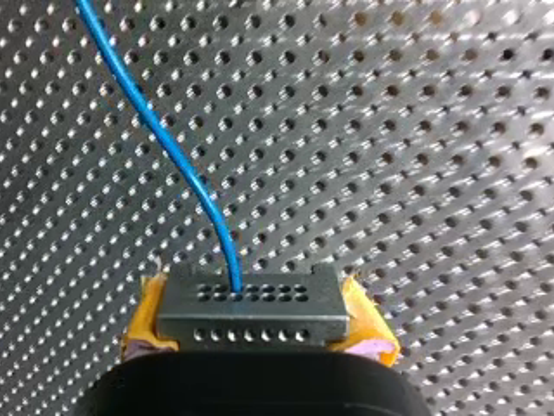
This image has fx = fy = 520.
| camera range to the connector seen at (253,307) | 10.8cm |
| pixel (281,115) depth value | 32.6cm |
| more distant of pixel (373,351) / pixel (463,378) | Pixel (463,378) |
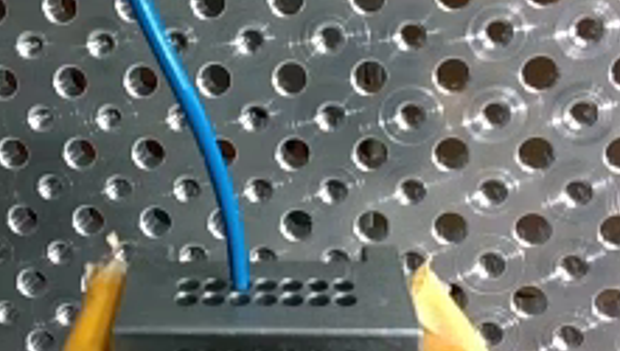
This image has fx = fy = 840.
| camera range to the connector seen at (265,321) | 10.8cm |
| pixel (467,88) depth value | 21.0cm |
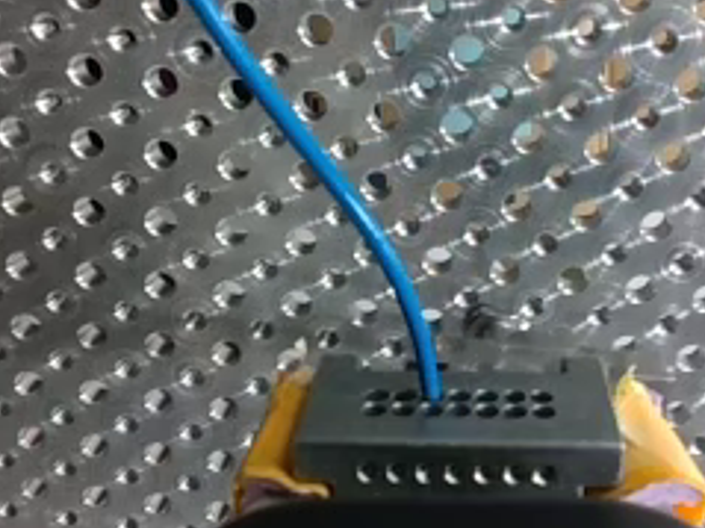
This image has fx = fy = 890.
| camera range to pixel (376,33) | 23.5cm |
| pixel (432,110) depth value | 24.1cm |
